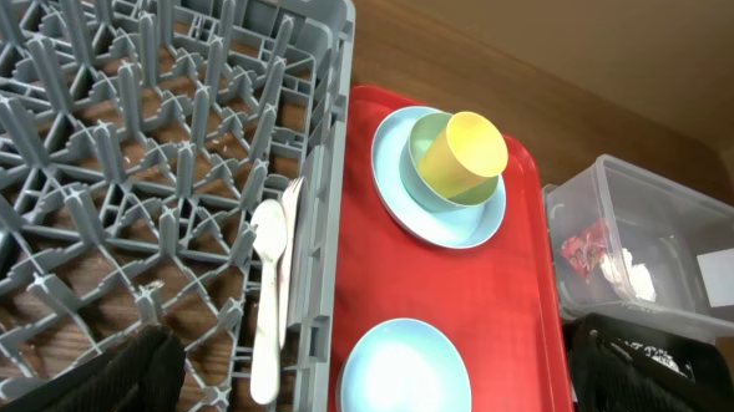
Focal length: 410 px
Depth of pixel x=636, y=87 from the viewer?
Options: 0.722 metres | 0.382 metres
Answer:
0.722 metres
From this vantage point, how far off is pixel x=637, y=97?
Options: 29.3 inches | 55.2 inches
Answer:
29.3 inches
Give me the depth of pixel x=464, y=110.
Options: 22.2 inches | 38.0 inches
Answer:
22.2 inches
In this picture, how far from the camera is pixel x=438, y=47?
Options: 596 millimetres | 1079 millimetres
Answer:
596 millimetres
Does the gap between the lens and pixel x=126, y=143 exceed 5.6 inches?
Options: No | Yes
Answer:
Yes
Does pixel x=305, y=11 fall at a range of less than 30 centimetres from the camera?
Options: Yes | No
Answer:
No
